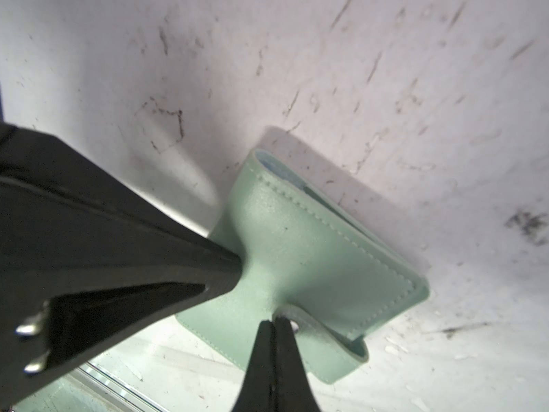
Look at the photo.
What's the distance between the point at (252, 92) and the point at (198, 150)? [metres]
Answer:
0.03
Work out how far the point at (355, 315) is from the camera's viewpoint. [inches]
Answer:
4
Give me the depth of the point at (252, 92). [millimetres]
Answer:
82
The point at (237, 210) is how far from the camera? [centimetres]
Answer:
9
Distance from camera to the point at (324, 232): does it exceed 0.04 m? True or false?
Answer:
true
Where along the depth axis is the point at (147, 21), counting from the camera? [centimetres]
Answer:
8
